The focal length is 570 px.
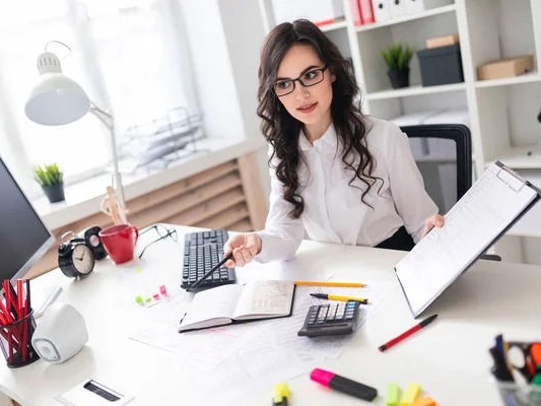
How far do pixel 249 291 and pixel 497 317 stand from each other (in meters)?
0.52

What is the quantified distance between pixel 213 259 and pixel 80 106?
2.17 ft

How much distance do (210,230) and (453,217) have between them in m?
0.86

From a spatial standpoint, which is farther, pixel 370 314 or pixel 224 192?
pixel 224 192

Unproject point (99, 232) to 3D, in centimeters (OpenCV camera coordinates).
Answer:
(-53, 9, 177)

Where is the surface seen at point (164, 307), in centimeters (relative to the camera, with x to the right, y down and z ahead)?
(-25, 25, 135)

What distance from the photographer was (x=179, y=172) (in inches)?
107

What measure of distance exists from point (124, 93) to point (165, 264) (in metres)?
1.55

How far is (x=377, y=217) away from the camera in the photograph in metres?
1.61

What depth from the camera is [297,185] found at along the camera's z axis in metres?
1.64

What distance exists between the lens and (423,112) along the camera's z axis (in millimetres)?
2793

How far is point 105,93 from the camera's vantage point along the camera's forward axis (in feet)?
9.37

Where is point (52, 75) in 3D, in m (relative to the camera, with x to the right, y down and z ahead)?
(-0.64, -0.37, 1.66)

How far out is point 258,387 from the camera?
0.94 m

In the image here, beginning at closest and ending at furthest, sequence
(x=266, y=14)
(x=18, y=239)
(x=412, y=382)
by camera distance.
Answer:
(x=412, y=382), (x=18, y=239), (x=266, y=14)

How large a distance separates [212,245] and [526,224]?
1.38 m

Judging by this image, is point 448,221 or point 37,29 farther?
point 37,29

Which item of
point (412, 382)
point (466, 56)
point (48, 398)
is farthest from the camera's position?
point (466, 56)

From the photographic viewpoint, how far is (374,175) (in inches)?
62.6

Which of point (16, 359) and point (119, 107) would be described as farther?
point (119, 107)

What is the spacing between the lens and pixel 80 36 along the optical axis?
277 centimetres

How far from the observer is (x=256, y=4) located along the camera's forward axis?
10.4 feet

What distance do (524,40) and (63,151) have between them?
2132 millimetres
